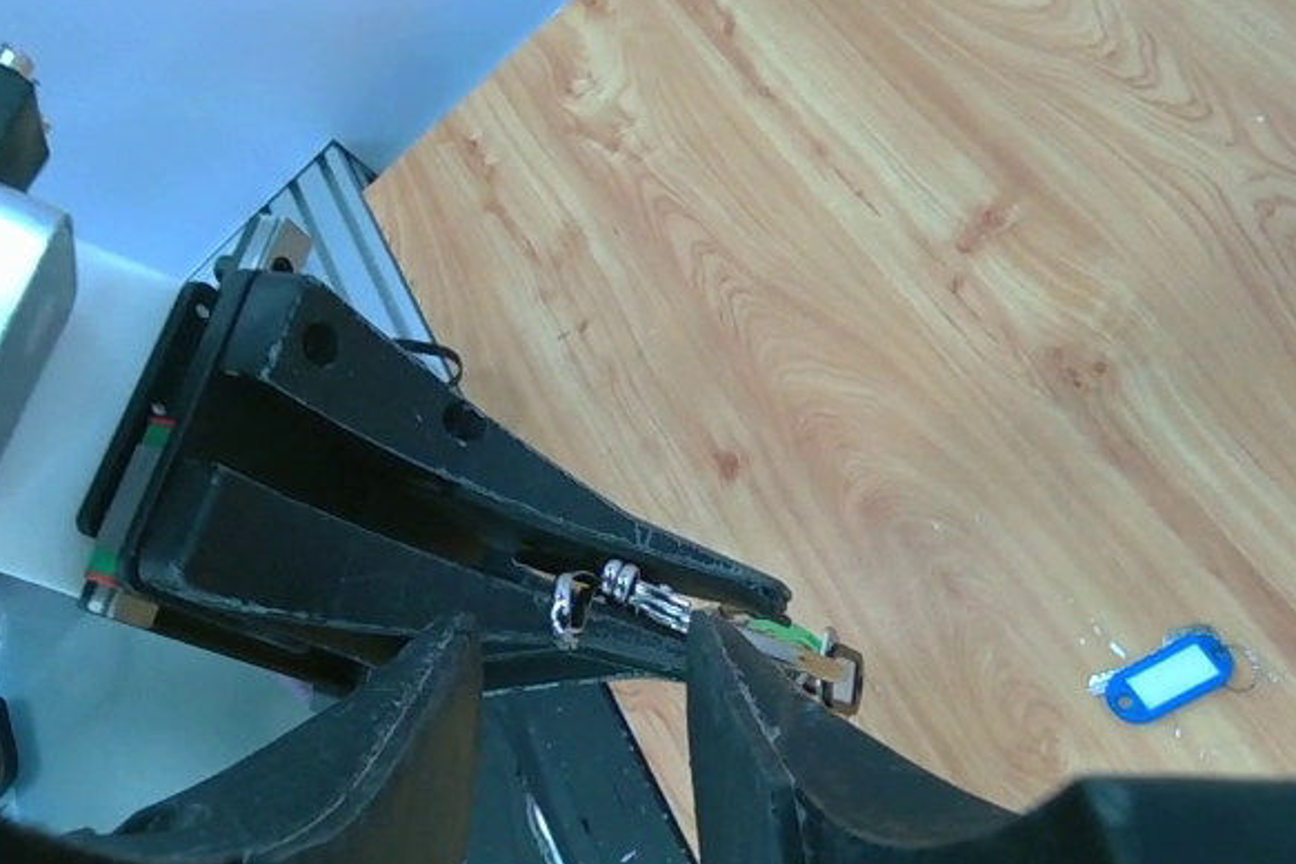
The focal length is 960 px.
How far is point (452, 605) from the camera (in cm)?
18.0
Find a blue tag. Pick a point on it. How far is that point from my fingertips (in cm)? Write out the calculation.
Where the fingertips would meet: at (545, 632), depth ≈ 14.9 cm
Blue tag: at (1185, 667), depth ≈ 37.8 cm
Ahead = object depth − fingertip depth = 37.8 − 14.9 = 22.9 cm
Right of the fingertips ≈ 24.7 cm
Down from the fingertips ≈ 4.2 cm
Distance = √(ahead² + right² + down²) = √(22.9² + 24.7² + 4.2²) = 33.9 cm
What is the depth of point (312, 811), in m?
0.073
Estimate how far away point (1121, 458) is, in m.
0.411
